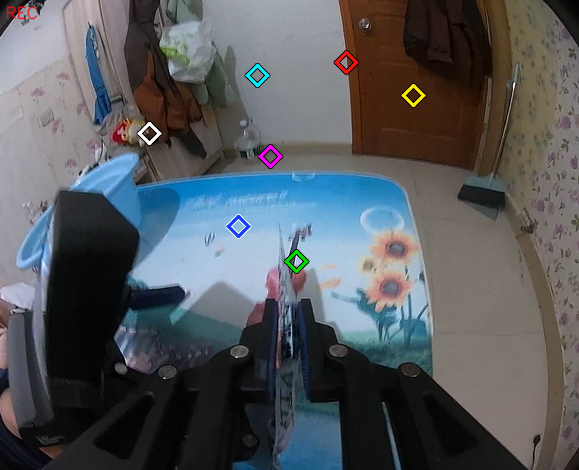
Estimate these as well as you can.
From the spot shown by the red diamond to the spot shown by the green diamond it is 140.4 centimeters.
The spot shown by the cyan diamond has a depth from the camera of 127.7 centimeters.
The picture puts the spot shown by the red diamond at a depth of 109.0 centimeters.
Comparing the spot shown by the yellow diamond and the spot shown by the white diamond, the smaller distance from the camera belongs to the spot shown by the white diamond.
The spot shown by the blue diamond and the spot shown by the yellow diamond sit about 141.5 centimeters from each other.
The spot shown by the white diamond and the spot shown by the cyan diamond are 80.4 centimeters apart.
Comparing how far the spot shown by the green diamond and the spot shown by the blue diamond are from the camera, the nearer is the spot shown by the green diamond.
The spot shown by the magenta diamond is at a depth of 167.3 centimeters.
